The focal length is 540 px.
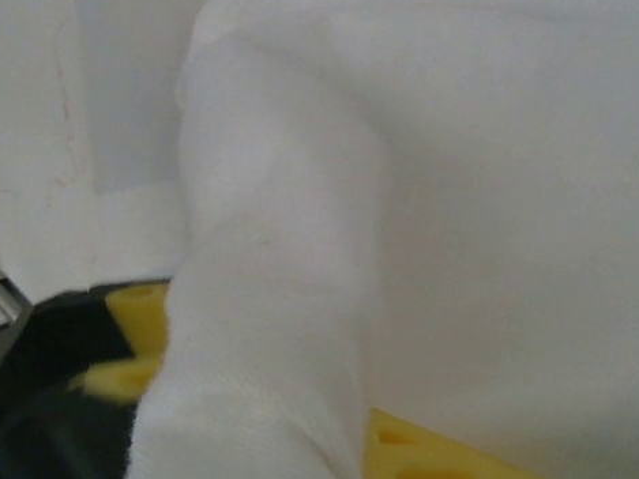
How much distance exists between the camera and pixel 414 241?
0.529 feet

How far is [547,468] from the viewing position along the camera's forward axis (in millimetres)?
147

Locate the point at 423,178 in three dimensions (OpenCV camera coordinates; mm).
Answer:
(30, -17, 153)

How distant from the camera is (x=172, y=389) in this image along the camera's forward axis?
66 millimetres

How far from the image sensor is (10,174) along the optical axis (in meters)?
0.433

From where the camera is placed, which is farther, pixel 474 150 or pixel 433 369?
pixel 433 369

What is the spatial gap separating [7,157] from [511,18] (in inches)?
16.52

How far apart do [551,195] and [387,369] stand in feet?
0.277

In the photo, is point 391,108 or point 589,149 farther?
point 391,108

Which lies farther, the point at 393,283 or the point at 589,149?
the point at 393,283

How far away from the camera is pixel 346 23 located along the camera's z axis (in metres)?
0.158

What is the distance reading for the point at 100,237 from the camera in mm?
334

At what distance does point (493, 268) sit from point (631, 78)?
2.28 inches

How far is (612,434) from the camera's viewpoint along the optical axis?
0.131 metres

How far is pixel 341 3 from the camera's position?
15.9 centimetres

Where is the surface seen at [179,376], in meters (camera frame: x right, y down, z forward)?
(-0.017, 0.017, 0.067)

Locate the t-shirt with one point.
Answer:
[281,365]
